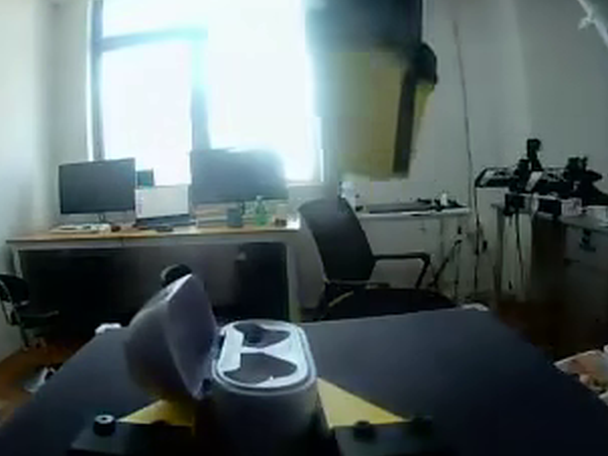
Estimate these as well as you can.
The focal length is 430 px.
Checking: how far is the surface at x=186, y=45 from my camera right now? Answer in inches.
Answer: Around 99.1 inches.
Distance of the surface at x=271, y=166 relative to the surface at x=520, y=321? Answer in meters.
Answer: I get 1.628 meters.
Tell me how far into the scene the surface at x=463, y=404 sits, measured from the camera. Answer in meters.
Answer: Roughly 0.409 meters.
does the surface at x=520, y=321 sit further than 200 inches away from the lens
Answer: no
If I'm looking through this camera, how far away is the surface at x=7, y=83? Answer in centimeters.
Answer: Its depth is about 196.4 centimeters.
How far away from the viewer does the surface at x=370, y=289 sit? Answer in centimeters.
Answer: About 177.3 centimeters from the camera.
